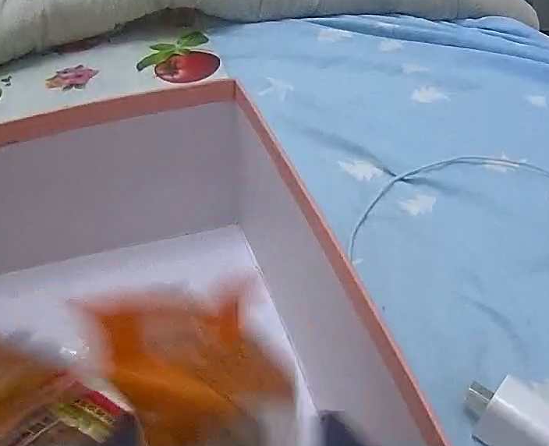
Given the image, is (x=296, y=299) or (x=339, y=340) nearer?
(x=339, y=340)

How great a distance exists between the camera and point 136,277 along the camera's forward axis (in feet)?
1.222

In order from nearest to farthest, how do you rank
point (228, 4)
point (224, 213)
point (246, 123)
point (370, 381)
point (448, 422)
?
point (370, 381), point (448, 422), point (246, 123), point (224, 213), point (228, 4)

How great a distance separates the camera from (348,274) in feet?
0.726

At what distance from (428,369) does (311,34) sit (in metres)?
0.436

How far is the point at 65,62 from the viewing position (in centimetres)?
60.1

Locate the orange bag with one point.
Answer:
[197, 366]

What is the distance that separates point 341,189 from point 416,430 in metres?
0.280

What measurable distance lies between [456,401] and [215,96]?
230mm

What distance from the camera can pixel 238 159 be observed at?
370 millimetres

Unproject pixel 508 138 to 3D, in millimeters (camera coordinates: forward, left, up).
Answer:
(520, -224, 85)

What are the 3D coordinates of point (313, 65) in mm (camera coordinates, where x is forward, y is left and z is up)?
(592, -42, 166)

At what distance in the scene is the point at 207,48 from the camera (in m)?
0.616

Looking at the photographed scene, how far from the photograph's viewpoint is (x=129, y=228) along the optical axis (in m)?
0.384

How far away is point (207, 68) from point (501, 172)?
307 millimetres

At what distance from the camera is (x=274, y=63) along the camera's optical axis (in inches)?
23.37

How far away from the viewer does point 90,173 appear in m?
0.349

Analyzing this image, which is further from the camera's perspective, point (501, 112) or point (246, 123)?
point (501, 112)
